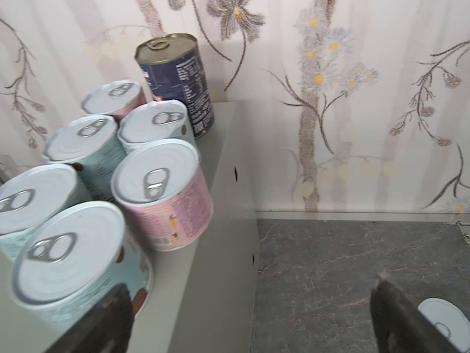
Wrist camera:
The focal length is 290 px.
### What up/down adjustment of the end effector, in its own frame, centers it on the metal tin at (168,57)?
0.8 in up

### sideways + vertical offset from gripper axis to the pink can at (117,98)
6.4 in left; 1.3 in down

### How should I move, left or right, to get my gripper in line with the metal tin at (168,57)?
left

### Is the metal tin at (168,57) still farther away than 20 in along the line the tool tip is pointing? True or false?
false

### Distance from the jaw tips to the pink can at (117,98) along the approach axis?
10.9 in

